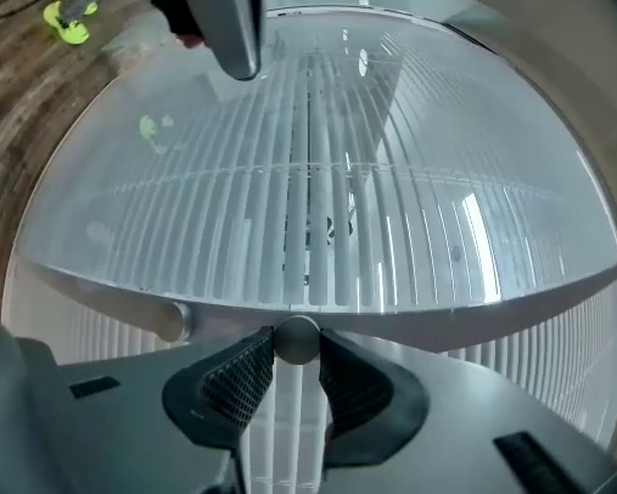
Operator: Measured from the camera, is the spot at pixel (436, 329) farther than the spot at pixel (247, 135)?
A. No
B. Yes
Robot: A. No
Operator: If you measured straight from the spot at pixel (402, 181) to the spot at pixel (190, 197) with a ruler, what would you get?
A. 25 centimetres
B. 13 centimetres
Robot: A. 25 centimetres
Operator: How far does the camera sit from the spot at pixel (402, 181)?
A. 19 centimetres
B. 7 centimetres
C. 11 centimetres
Robot: A. 19 centimetres
Operator: Along the viewing direction, how far away is the spot at pixel (160, 285)?
A. 21 centimetres
B. 44 centimetres
C. 30 centimetres
D. 15 centimetres
Robot: D. 15 centimetres
Operator: Compute the depth of the spot at pixel (282, 233) in camera coordinates.
A. 123 centimetres
B. 64 centimetres
C. 33 centimetres
D. 17 centimetres
Robot: D. 17 centimetres
Operator: Roughly how far is the spot at pixel (436, 329) from the spot at pixel (220, 234) in the actual scene?
A. 21 centimetres
B. 13 centimetres
Robot: A. 21 centimetres
Operator: From where this photo was taken, how far away is the spot at pixel (190, 197)?
A. 18 centimetres
B. 37 centimetres
Robot: A. 18 centimetres
Operator: Let me know the depth of the spot at pixel (220, 234).
A. 8 centimetres
B. 17 centimetres
C. 11 centimetres
D. 5 centimetres
Robot: B. 17 centimetres
